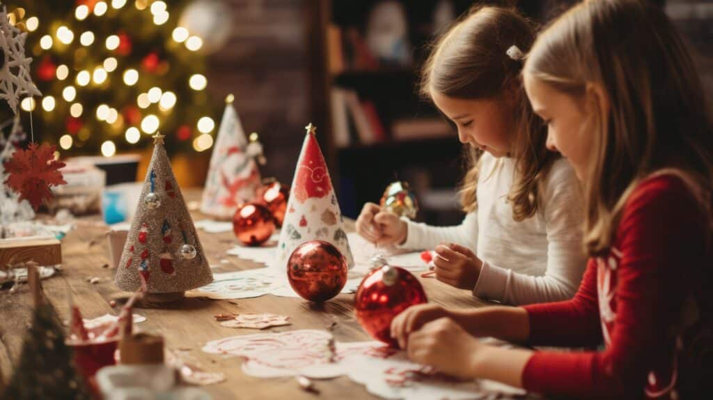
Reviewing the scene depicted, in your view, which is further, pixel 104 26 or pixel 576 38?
pixel 104 26

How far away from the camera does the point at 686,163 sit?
949mm

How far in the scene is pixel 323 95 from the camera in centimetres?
398

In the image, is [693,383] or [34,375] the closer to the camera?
[34,375]

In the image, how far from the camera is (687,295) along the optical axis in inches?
35.8

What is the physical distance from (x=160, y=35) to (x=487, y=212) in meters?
2.17

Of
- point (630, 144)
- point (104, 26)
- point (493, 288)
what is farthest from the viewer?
point (104, 26)

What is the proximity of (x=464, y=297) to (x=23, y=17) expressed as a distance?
222 centimetres

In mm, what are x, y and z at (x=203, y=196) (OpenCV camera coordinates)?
(-458, -9, 2307)

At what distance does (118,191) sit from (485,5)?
1.13 metres

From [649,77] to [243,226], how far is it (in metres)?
1.08

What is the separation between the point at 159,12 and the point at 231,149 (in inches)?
52.6

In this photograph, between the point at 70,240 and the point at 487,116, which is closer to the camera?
the point at 487,116

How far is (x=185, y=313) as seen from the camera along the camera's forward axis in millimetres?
1258

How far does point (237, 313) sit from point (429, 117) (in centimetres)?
313

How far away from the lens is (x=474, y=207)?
1.75m

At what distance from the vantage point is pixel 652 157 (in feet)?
3.12

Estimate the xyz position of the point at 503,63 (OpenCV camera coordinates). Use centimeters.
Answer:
(29, -26, 150)

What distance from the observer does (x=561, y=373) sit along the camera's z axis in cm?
88

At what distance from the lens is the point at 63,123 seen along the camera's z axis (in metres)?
3.10

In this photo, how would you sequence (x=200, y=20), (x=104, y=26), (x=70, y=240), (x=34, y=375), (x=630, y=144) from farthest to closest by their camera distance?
(x=200, y=20) > (x=104, y=26) > (x=70, y=240) > (x=630, y=144) > (x=34, y=375)

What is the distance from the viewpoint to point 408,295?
1062mm

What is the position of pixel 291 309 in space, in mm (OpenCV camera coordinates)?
(-107, 181, 1270)
